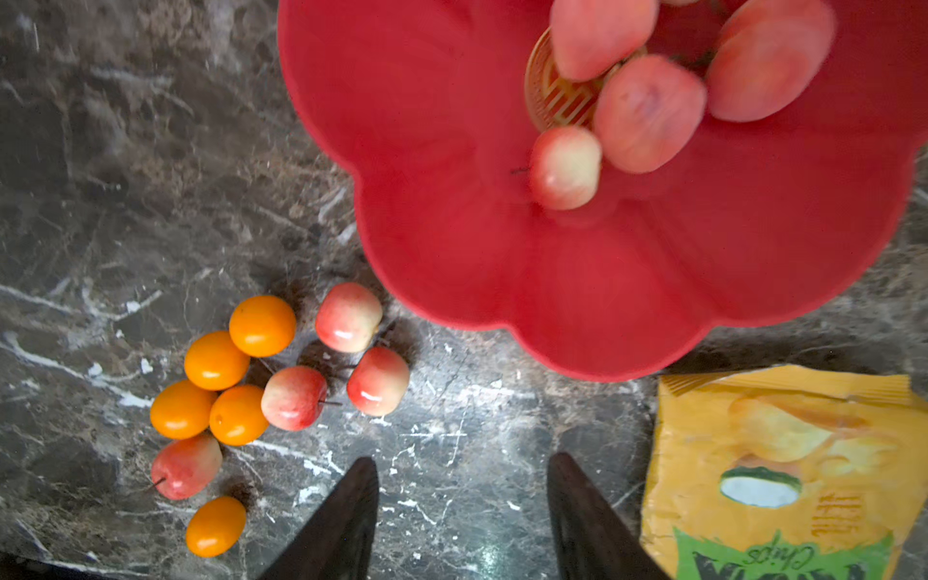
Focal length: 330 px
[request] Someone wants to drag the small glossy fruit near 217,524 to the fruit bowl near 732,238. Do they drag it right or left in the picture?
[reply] right
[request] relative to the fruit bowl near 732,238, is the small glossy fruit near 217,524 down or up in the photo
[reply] down
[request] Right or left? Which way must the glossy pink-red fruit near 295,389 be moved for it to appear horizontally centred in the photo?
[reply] right
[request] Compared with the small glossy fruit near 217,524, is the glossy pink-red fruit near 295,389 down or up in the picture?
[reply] up
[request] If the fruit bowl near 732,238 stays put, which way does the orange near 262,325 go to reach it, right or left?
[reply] right
